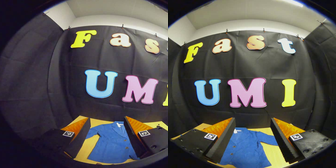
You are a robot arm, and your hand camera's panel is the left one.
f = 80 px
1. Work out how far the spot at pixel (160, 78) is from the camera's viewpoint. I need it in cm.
45.5 cm.
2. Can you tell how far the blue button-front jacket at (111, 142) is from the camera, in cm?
35.8 cm.
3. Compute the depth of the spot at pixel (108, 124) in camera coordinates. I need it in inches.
24.5 in.
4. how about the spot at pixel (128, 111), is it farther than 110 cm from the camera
No.
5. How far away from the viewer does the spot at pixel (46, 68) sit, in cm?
82.7 cm.
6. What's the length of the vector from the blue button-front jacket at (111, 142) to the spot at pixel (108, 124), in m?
0.273 m.
